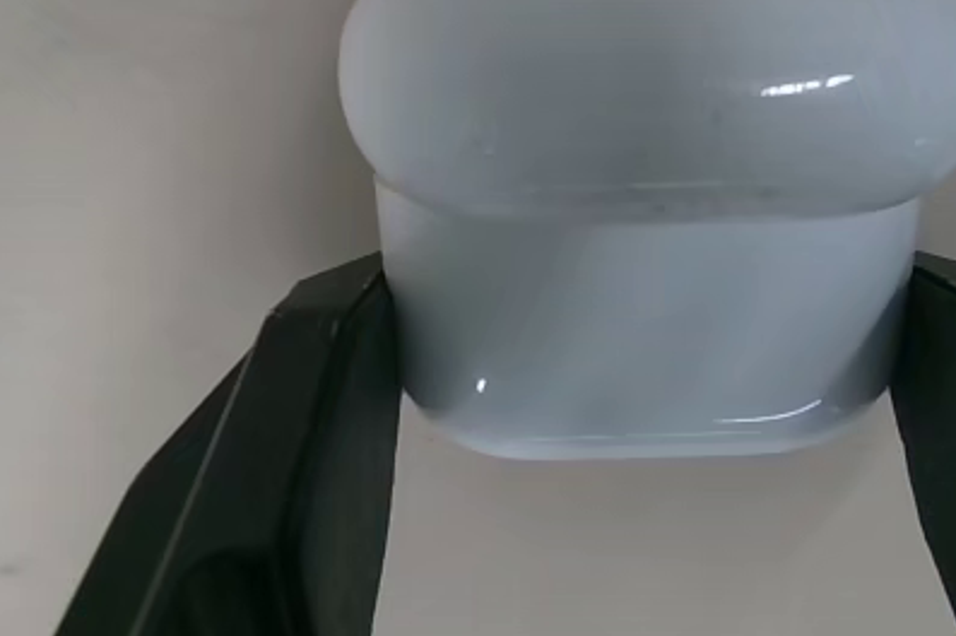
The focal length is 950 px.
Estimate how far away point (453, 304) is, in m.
0.084
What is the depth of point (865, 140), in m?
0.072
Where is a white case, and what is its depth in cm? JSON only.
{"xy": [656, 196], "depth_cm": 7.4}
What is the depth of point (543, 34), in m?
0.071
